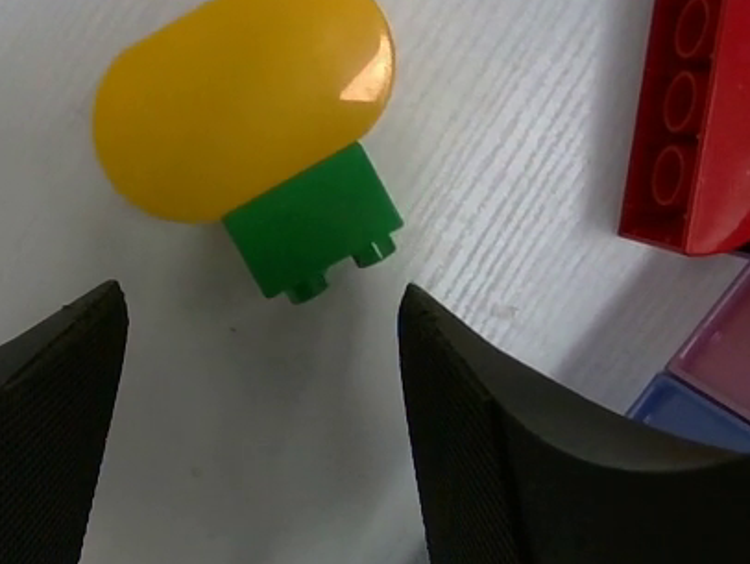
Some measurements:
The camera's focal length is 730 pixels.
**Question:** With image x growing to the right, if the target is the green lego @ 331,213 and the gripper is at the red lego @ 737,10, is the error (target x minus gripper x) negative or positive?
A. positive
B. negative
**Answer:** B. negative

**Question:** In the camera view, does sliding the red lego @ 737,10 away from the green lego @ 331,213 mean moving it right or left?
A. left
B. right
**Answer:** B. right

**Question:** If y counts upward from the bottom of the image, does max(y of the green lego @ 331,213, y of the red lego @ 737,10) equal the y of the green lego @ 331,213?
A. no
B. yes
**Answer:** A. no

